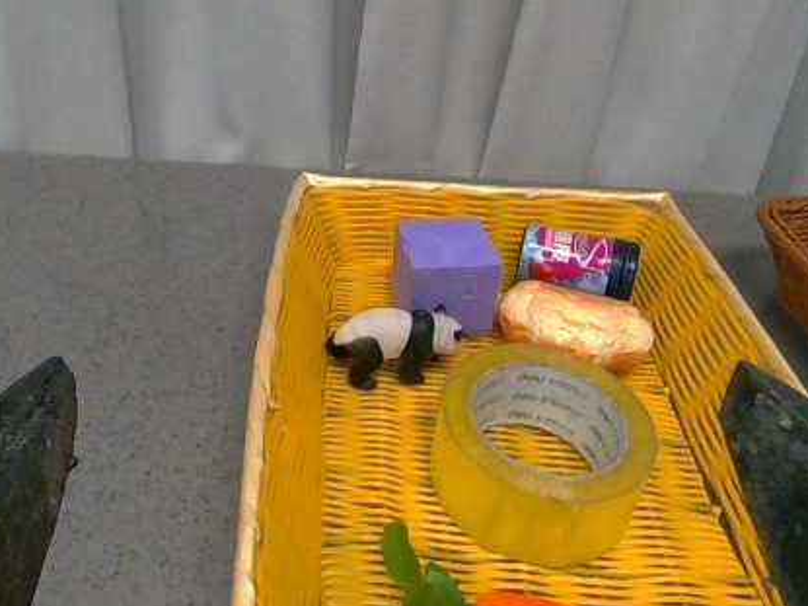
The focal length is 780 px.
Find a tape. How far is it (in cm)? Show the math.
Position in the image: (536, 515)
Edge pixels: (438, 421), (641, 489)
Size in pixels = √((641 - 438)² + (489 - 421)²) = 214 px
True size ≈ 10.1 cm
Depth = focal length × true size / size in pixels = 780 × 10.1 / 214 = 36.8 cm
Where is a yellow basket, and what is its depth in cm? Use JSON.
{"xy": [335, 456], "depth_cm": 43.8}
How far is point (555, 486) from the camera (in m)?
0.366
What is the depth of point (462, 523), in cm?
40.0
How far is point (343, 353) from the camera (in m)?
0.494
